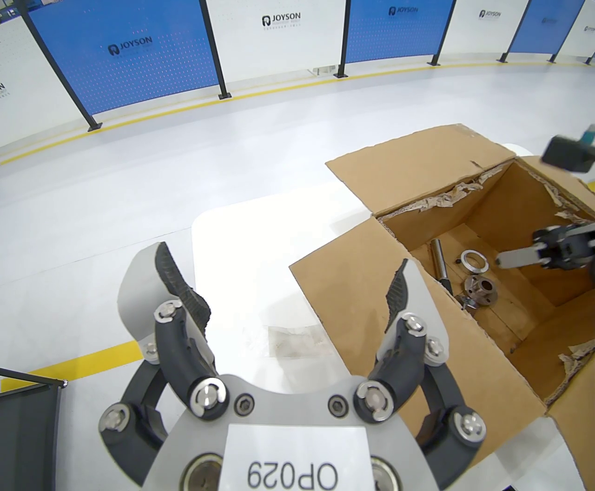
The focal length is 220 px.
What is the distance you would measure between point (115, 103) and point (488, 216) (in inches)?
121.66

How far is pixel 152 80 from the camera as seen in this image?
2088mm

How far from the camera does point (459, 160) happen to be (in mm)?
326

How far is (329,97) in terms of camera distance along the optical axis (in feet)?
7.513

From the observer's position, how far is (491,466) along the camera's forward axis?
263mm

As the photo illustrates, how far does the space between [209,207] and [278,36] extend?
2024 mm

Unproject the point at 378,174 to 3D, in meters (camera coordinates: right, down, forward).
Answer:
(0.126, -0.106, 0.307)

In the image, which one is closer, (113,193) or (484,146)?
(484,146)

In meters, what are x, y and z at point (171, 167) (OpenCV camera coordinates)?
(-0.913, -0.653, 1.716)

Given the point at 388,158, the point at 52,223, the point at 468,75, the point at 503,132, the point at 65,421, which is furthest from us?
the point at 468,75

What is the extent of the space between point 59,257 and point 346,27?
3260 millimetres

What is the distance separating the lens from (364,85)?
7.970 feet

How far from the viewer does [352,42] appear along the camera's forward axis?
7.631ft

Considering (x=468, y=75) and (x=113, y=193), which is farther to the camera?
(x=468, y=75)

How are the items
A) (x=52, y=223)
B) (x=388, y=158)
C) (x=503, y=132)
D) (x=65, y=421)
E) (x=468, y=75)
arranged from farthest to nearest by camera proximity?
1. (x=468, y=75)
2. (x=503, y=132)
3. (x=52, y=223)
4. (x=65, y=421)
5. (x=388, y=158)

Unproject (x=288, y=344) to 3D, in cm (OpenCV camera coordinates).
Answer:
(0.1, 14.3, 33.9)

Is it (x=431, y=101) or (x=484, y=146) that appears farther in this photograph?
(x=431, y=101)

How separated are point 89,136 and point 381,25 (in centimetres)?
329.2

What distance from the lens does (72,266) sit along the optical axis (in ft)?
4.047

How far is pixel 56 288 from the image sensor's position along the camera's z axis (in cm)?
115.3

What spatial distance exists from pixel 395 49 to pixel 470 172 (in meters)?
3.324

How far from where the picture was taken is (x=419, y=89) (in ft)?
7.724

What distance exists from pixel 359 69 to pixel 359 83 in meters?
0.349
